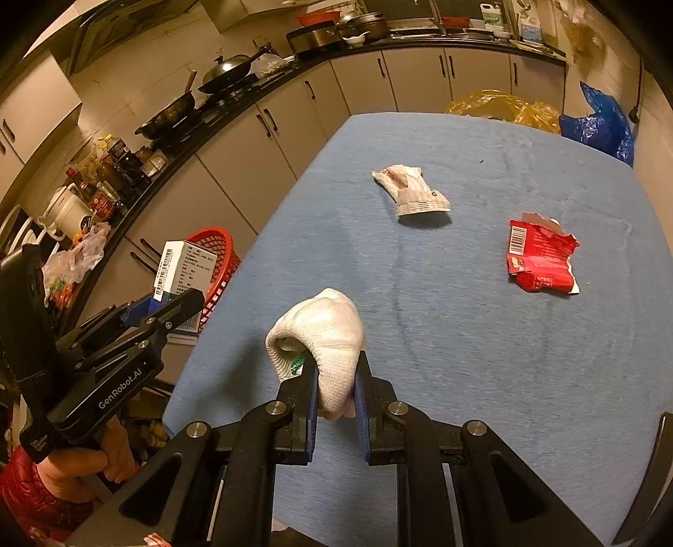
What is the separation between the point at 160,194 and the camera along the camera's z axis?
699 mm

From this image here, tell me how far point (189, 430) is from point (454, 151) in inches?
18.27

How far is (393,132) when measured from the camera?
1.391ft

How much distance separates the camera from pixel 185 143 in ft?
2.50

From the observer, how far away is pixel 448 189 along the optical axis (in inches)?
12.15

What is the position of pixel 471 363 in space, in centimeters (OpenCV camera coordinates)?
(12.5, 6.6, 19.9)

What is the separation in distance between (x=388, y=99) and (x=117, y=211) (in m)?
1.62

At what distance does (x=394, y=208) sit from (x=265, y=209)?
982mm

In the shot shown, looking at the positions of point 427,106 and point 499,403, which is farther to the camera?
point 427,106

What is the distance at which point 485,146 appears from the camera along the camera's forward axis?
1.095ft

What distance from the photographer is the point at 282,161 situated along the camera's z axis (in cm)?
117.1

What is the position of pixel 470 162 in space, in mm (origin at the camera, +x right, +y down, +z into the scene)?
(217, -198, 323)

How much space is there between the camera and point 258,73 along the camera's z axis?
44.33 inches

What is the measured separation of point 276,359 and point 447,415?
0.15 metres

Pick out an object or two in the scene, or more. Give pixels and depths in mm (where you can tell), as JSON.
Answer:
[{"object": "blue table", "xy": [463, 337], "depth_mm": 213}, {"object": "balled white knitted glove", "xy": [324, 333], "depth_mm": 111}, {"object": "red mesh basket", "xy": [220, 250]}, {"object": "red sleeve", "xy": [28, 493]}]

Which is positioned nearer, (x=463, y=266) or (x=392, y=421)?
(x=392, y=421)

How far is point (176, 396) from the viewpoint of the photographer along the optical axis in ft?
0.90

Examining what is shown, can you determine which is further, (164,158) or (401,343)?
(164,158)
